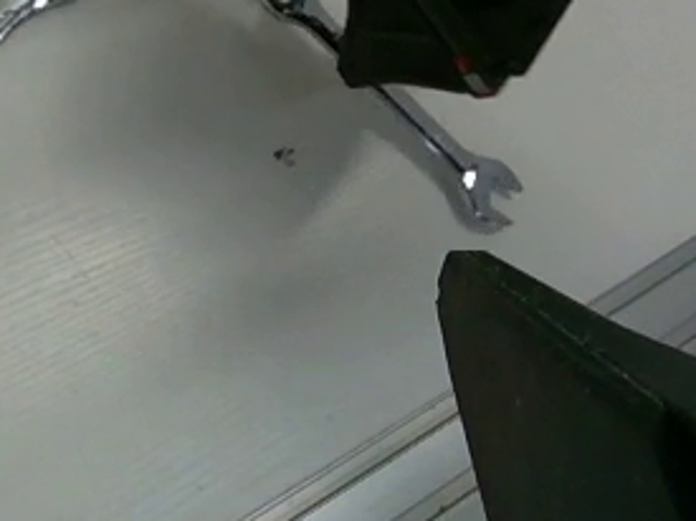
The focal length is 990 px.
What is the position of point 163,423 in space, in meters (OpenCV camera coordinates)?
(-0.068, 0.060, 0.364)

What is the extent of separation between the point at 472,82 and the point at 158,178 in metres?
0.13

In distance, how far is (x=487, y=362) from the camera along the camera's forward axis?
13.6 cm

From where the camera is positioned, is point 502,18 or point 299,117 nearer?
point 502,18

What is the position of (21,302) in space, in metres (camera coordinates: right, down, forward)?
(-0.118, 0.016, 0.349)

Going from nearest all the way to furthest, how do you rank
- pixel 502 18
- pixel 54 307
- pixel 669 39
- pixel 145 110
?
pixel 502 18
pixel 54 307
pixel 145 110
pixel 669 39

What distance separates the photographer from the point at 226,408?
376 mm

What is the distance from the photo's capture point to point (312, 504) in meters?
0.38

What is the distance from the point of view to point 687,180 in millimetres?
501

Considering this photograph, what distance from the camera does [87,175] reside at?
37.0 centimetres

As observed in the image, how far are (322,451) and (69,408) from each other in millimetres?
99

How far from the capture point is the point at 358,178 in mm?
422

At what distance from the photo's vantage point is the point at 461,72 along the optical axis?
0.34 metres

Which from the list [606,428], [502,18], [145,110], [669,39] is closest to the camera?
[606,428]

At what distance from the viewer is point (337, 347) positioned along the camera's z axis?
402mm

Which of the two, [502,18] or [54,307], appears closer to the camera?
[502,18]

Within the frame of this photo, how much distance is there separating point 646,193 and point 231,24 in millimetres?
212

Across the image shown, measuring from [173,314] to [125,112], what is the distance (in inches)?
3.24

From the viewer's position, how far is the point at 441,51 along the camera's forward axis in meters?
0.35

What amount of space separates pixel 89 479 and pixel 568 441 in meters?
0.27

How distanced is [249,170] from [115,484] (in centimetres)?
13.3

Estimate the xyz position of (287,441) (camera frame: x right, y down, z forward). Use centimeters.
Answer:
(-2.4, 6.8, 38.4)
